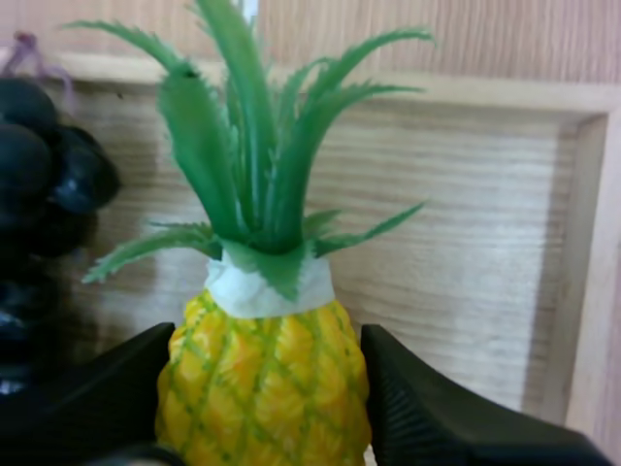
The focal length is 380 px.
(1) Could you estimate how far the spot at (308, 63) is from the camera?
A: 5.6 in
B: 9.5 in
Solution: A
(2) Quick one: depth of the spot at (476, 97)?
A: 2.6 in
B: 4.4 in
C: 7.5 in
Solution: B
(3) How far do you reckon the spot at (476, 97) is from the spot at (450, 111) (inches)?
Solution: 0.4 in
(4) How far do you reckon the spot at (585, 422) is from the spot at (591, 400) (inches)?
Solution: 0.3 in
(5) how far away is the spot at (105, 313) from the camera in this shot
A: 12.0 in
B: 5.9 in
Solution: B
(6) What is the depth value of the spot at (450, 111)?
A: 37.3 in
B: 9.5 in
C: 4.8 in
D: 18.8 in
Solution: C
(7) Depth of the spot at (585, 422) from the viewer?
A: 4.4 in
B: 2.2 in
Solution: A
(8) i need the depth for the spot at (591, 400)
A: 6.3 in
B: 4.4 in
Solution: B
